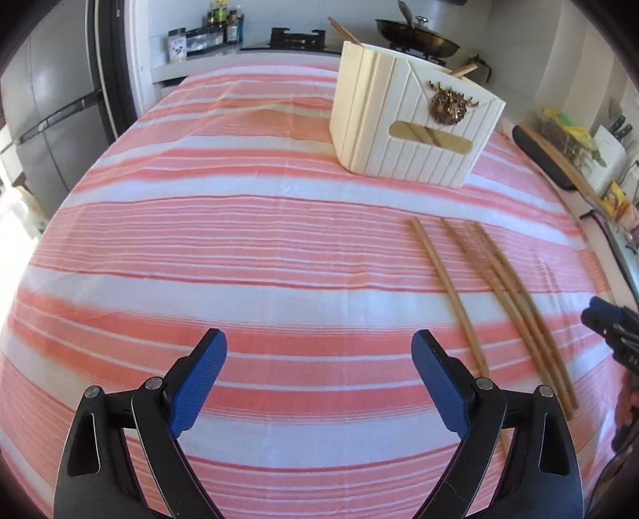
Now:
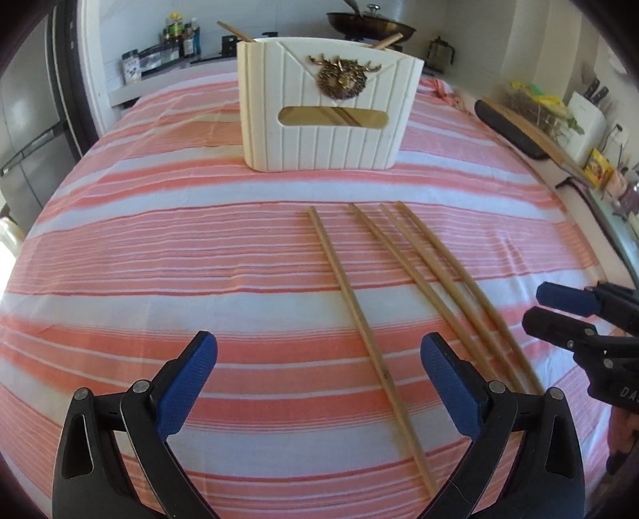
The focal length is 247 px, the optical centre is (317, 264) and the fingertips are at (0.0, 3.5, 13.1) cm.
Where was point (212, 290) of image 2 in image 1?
[339, 285]
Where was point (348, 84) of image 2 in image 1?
[452, 113]
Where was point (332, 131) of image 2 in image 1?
[427, 150]
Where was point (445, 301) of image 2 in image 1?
[513, 307]
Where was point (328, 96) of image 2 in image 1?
[434, 119]
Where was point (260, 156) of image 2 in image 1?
[361, 160]
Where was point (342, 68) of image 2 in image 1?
[452, 98]
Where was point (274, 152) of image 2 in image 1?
[376, 159]
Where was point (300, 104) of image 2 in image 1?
[410, 121]
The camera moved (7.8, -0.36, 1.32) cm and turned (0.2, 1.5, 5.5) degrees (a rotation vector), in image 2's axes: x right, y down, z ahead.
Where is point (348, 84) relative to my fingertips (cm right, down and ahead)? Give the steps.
Same point in image 1: (452, 113)
Lens distortion: too large to triangulate
Depth by eye ~ 15.7 cm
Right of the camera ~ 2.5 cm
Down from the camera ~ -14.3 cm
Offset = (right, down, depth) - fingertips = (2.5, -14.3, 15.7) - (0.0, 3.5, 13.1) = (2.5, -17.8, 2.6) cm
Is that point where the fingertips would close? no
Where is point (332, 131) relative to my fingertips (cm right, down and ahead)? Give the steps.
Same point in image 1: (427, 150)
Lens distortion: too large to triangulate
Depth by eye ~ 19.4 cm
Right of the camera ~ 1.3 cm
Down from the camera ~ -11.6 cm
Offset = (right, down, depth) - fingertips = (1.3, -11.6, 19.4) - (0.0, 3.5, 13.1) = (1.3, -15.1, 6.3) cm
Is that point where the fingertips would close? no
